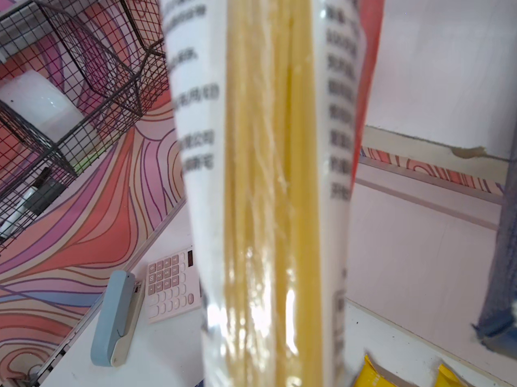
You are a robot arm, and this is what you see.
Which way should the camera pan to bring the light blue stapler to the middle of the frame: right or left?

Left

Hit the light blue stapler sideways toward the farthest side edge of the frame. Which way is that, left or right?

Right

